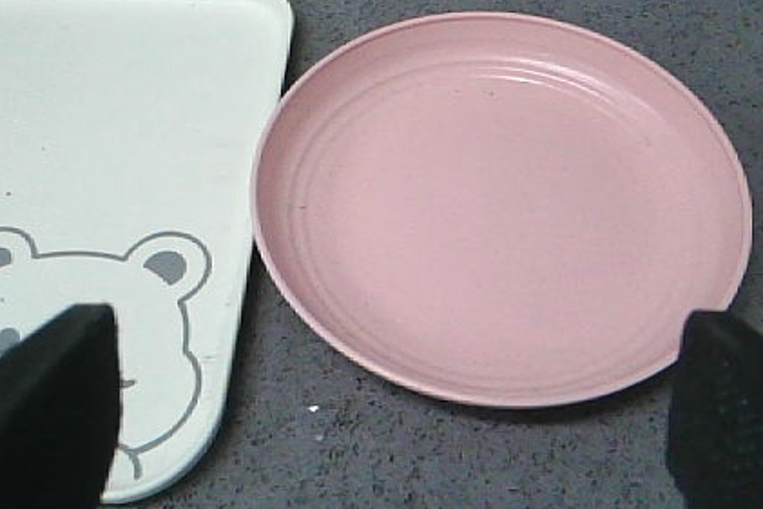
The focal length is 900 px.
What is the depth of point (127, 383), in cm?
32.7
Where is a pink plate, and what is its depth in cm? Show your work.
Location: (499, 200)
Endpoints: (254, 210), (749, 210)
Size in the image = 749 − 254 = 495 px
Physical size ≈ 19.3 cm
Distance from the camera = focal length × physical size ÷ size in the image = 900 × 19.3 ÷ 495 = 35.1 cm
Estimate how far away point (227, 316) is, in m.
0.339
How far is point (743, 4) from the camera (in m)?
0.480
